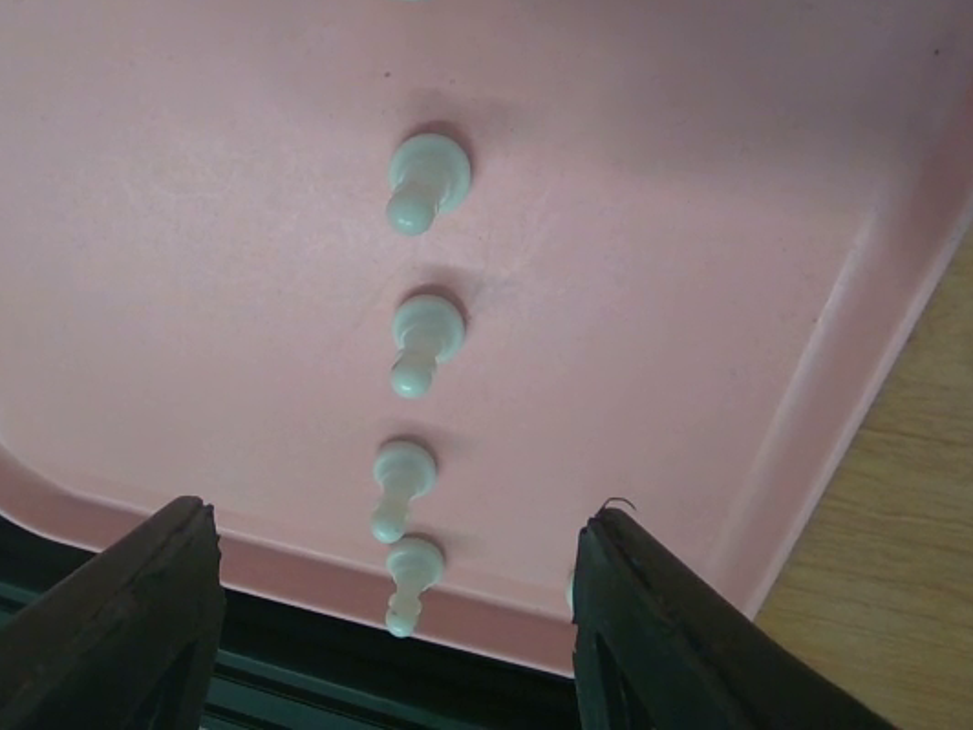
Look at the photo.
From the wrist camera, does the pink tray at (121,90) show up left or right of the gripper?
left
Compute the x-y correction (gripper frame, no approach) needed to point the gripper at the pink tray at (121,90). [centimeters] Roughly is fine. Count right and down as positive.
-6, -5
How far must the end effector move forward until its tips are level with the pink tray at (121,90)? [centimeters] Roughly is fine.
8
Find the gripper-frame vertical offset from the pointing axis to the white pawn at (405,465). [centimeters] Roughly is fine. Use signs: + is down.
4
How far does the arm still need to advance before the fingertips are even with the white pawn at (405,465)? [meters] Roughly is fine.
0.07
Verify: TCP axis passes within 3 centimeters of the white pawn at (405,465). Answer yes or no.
no
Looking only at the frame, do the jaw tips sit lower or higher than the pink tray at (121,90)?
lower
